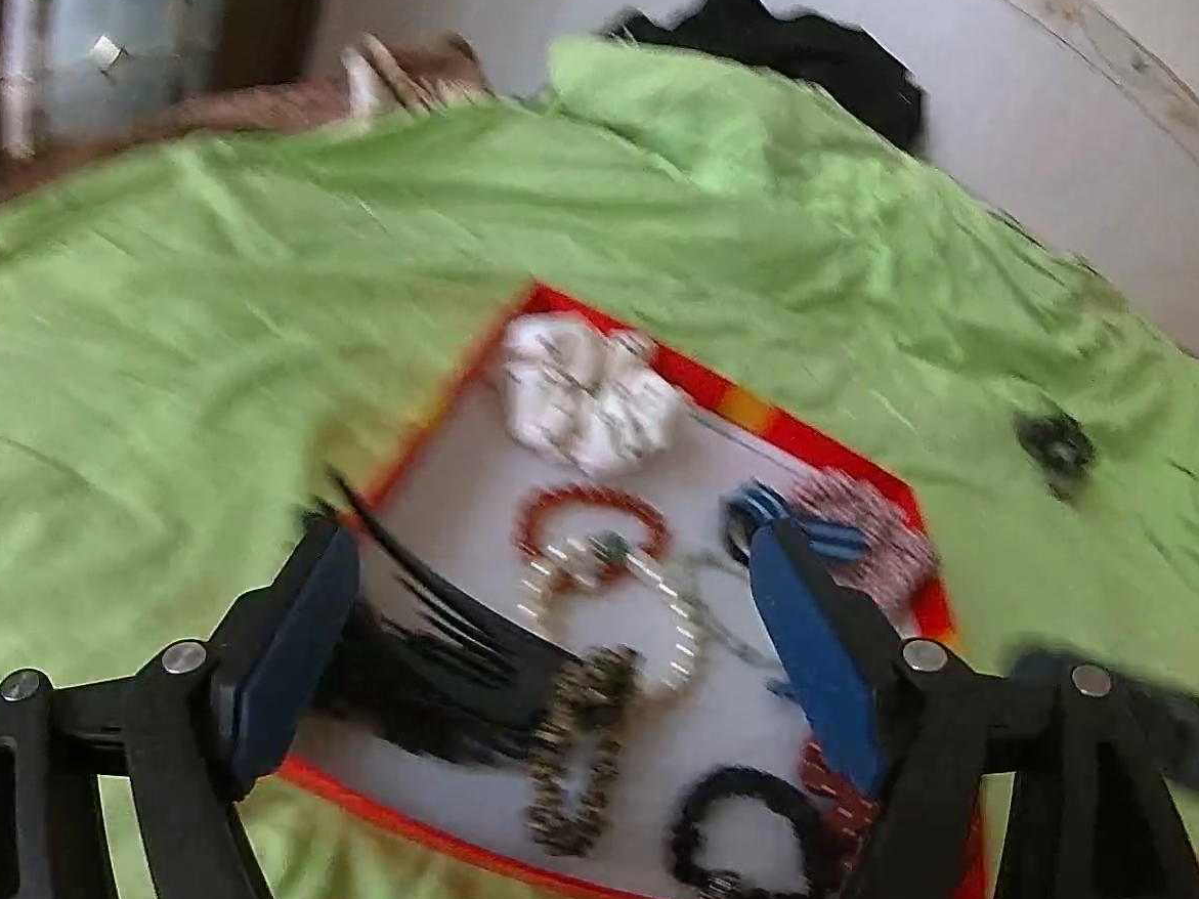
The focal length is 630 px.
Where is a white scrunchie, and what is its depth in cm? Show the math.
Pixel: (587, 402)
Endpoints: (505, 375), (675, 422)
Apparent size = sqrt((675 - 505)^2 + (422 - 375)^2) = 176 px
Actual size: about 7.9 cm
Depth = focal length * actual size / apparent size = 630 * 7.9 / 176 = 28.3 cm
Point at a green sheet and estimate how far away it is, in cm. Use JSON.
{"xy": [62, 431], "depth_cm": 18.2}
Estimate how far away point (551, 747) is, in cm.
15.2
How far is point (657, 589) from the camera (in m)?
0.235
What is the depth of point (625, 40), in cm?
72.3
